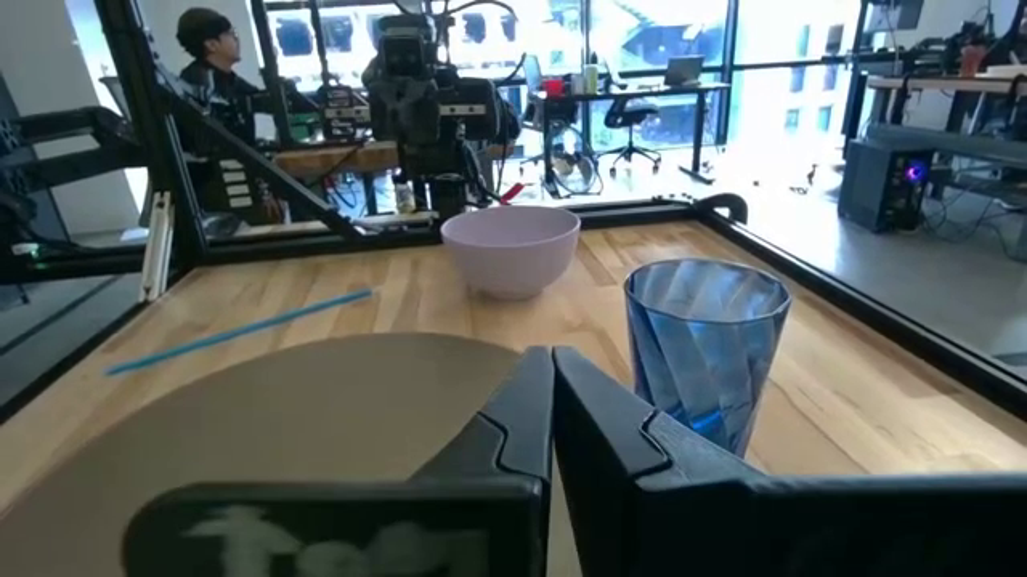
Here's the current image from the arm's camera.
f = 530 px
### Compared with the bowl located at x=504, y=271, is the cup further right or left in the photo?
right

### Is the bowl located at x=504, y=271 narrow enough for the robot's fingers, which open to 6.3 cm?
no

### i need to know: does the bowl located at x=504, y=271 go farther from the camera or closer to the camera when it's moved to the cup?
closer

